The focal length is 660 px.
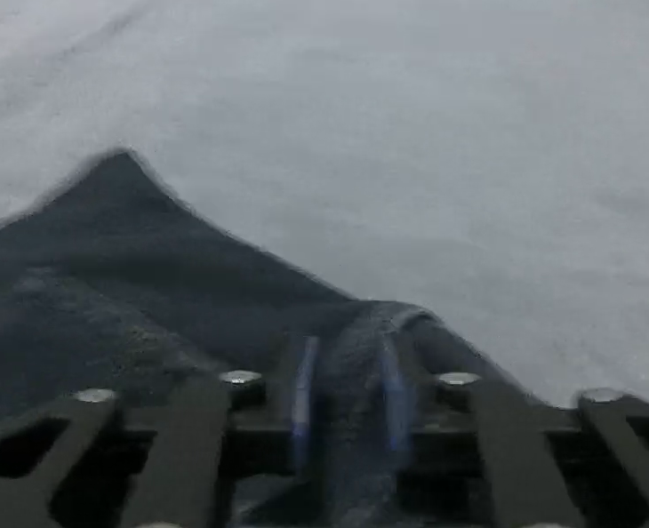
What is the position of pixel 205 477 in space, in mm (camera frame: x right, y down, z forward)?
(-14, 25, 72)

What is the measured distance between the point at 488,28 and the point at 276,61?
173 millimetres

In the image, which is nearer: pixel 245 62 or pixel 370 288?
pixel 370 288

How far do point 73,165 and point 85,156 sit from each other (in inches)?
0.48

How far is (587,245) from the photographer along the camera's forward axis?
0.296 metres

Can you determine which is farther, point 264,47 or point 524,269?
point 264,47

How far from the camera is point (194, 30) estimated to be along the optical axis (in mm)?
515

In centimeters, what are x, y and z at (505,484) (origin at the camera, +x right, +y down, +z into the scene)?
(1.9, 2.4, 6.7)

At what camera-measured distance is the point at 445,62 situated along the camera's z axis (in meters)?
0.447

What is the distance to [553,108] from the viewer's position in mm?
394

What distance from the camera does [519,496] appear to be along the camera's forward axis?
0.065 m

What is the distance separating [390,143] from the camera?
37.0 centimetres

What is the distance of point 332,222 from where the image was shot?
32.1 centimetres

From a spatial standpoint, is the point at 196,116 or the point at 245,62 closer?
the point at 196,116

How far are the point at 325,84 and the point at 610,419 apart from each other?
1.242ft

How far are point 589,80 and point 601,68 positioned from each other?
2.6 centimetres

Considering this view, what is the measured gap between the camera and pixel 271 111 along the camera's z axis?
0.406m
